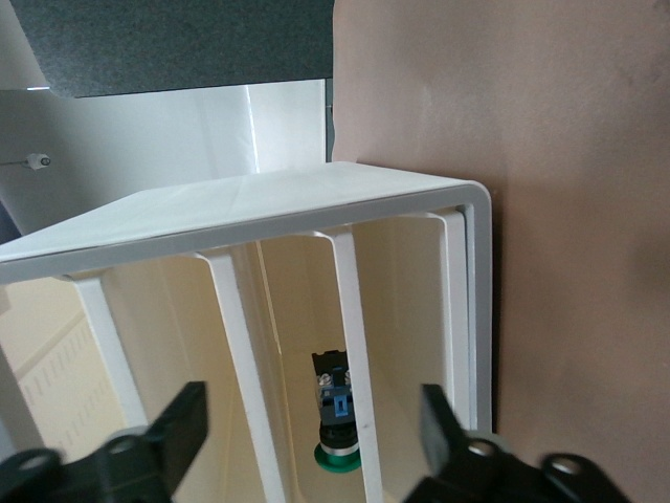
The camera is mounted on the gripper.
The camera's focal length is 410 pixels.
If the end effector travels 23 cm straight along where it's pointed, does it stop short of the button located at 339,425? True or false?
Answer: false
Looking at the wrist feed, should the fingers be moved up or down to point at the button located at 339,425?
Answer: down
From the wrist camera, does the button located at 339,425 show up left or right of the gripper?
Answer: right
